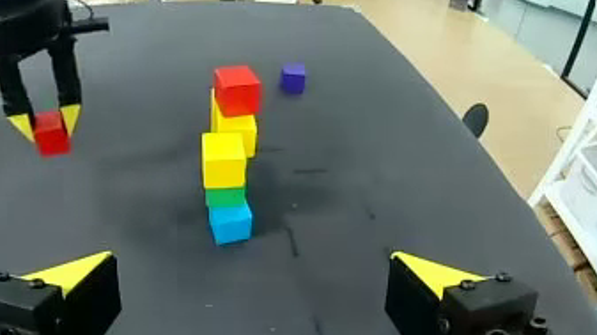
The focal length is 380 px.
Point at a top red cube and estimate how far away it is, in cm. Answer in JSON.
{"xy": [238, 85], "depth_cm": 28.7}
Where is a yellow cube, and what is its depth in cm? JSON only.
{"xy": [222, 149], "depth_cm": 27.0}
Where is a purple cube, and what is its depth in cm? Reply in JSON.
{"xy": [293, 82], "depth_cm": 50.1}
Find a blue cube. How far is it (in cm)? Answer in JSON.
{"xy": [229, 220], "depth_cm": 29.2}
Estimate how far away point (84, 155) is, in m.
0.37
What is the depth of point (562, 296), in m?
0.26
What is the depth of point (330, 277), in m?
0.29
